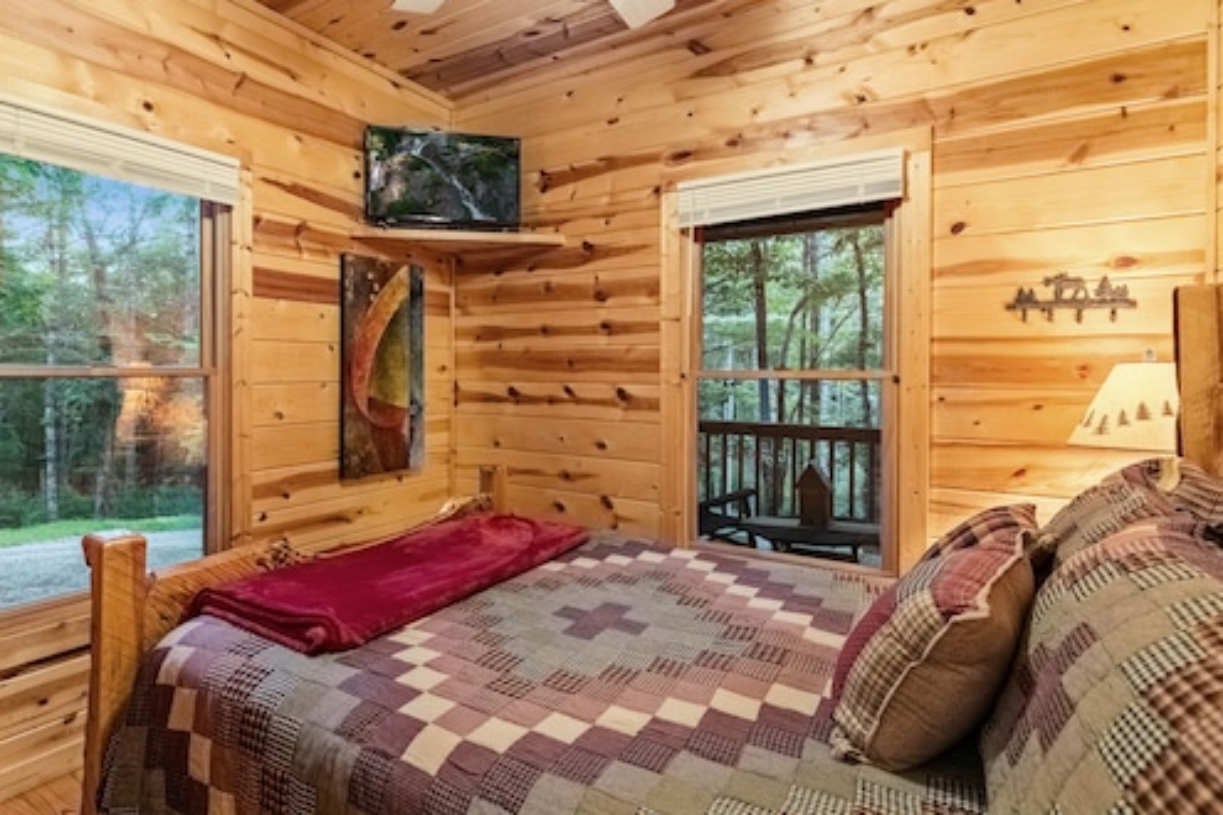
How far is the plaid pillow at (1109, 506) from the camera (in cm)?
128.8
